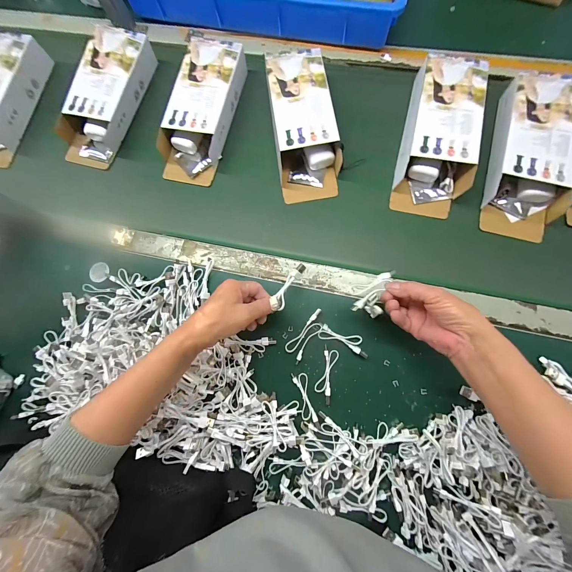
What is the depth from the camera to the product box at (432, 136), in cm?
42.5
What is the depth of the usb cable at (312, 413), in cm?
37.6
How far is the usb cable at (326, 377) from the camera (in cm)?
38.2
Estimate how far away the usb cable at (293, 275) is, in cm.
36.1
